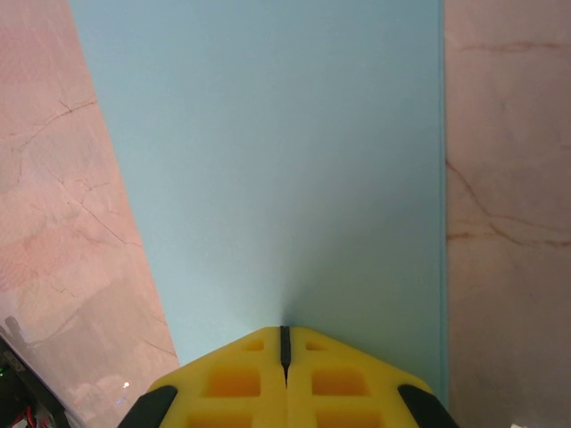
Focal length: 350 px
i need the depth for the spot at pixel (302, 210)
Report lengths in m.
It's about 0.077 meters away.
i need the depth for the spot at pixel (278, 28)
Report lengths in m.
It's about 0.065 meters away.
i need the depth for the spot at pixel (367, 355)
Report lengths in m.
It's about 0.074 meters away.
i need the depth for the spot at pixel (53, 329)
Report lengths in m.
It's about 0.248 meters away.
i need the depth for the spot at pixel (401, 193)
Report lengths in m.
It's about 0.062 meters away.
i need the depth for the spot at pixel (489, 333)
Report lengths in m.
It's about 0.061 meters away.
